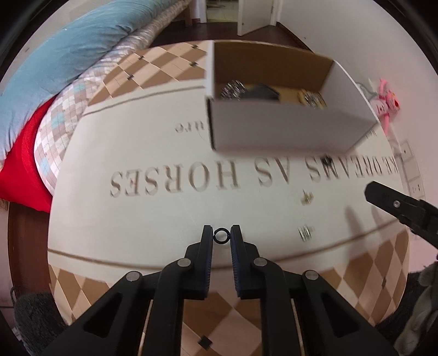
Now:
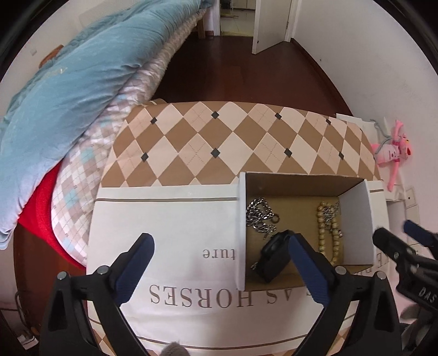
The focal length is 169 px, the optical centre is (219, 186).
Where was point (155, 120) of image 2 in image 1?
[142, 57]
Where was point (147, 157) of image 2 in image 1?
[132, 76]
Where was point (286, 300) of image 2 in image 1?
[286, 182]
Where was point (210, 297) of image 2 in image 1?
[181, 177]
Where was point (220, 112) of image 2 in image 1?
[199, 45]
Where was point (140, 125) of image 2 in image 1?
[129, 62]
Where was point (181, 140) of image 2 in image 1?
[163, 62]
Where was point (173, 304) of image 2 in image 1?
[135, 193]
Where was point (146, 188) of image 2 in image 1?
[128, 94]
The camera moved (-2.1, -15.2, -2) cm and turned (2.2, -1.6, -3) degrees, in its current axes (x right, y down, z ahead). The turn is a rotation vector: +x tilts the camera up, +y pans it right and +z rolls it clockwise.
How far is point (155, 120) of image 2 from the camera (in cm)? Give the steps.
Match in image 1: (142, 57)
Lens distortion: too large to triangulate
Depth ~ 29.4 cm
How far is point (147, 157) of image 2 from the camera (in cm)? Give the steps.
Match in image 1: (132, 76)
Lens distortion: too large to triangulate
Depth ~ 26.4 cm
